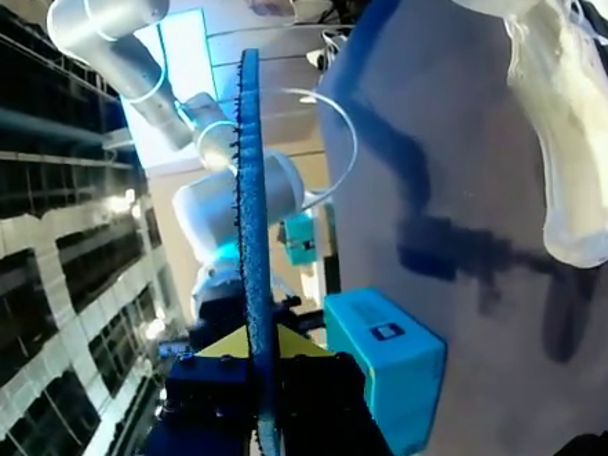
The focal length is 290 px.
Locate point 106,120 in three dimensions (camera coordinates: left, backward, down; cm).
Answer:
(431.5, -506.5, -238.9)

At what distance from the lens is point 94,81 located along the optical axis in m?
4.551

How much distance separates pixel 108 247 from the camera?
16.854ft

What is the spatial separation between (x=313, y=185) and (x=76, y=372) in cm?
534.6

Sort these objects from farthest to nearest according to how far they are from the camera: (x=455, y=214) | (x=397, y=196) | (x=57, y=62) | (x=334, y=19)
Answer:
1. (x=57, y=62)
2. (x=334, y=19)
3. (x=397, y=196)
4. (x=455, y=214)

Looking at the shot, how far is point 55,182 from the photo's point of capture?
3.757 m

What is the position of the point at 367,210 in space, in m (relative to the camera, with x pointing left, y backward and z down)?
(-0.164, -0.737, -0.045)

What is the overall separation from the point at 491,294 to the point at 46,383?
5765mm

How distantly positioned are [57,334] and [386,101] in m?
5.680

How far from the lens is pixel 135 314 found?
581.3cm

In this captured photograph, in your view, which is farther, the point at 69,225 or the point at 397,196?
the point at 69,225

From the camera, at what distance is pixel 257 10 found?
156.5 centimetres

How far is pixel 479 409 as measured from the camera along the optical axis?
32.4 centimetres

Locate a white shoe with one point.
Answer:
(571, 112)

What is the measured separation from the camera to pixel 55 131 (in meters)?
3.671

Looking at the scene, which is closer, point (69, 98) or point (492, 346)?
point (492, 346)

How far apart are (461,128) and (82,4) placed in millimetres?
546

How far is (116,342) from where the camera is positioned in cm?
497.7
